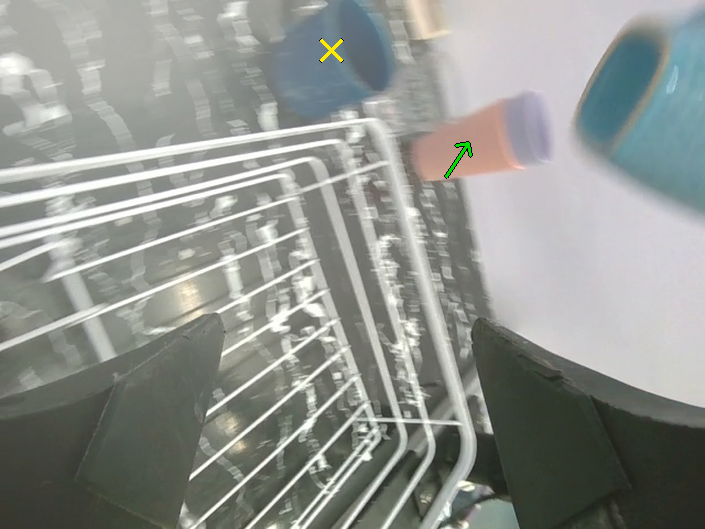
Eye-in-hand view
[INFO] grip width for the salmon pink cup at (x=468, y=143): 7.5 cm.
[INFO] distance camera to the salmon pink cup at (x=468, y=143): 52.8 cm.
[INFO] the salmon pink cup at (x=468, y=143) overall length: 17.7 cm.
